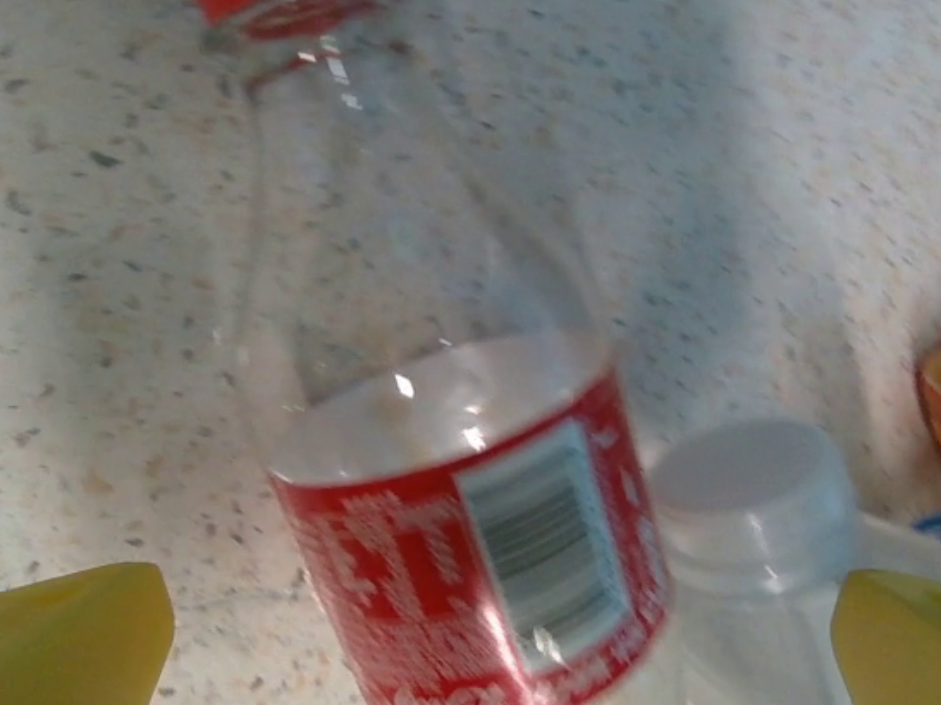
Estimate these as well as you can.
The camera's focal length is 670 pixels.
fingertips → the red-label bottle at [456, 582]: 0.007 m
